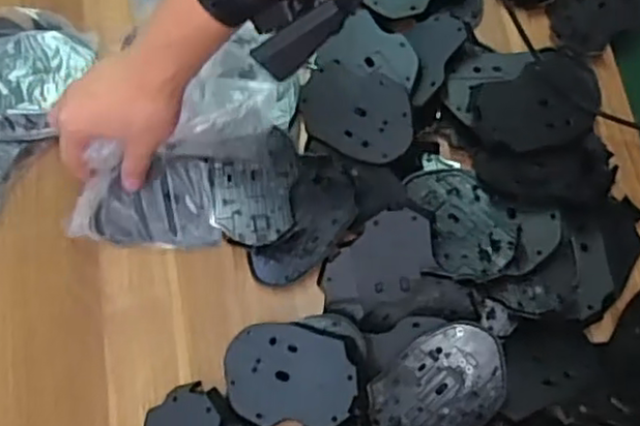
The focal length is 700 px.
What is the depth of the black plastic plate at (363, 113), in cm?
60.8
